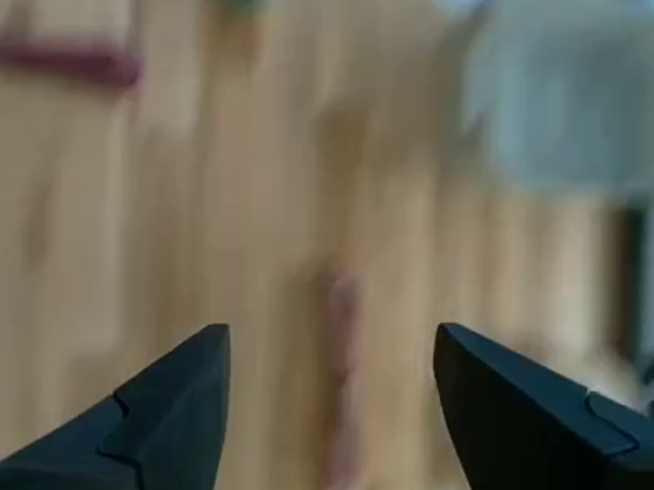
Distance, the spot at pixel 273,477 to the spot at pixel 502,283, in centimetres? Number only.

23.2

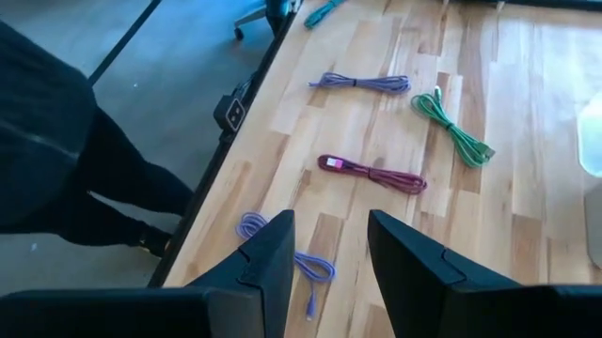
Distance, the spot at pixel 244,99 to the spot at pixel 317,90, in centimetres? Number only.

13.7

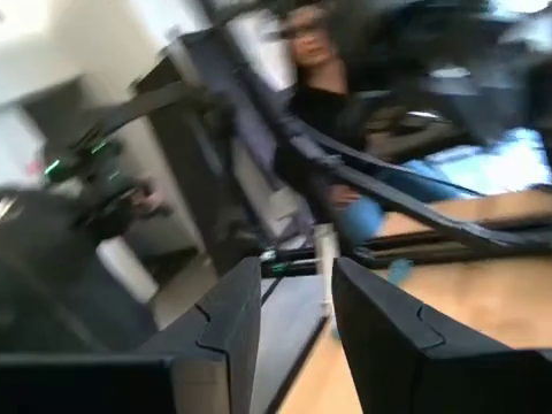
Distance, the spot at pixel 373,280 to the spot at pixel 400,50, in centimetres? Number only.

23.3

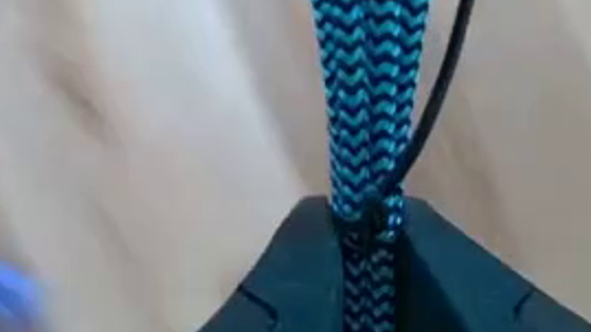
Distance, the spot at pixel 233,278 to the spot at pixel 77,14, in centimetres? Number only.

9.7

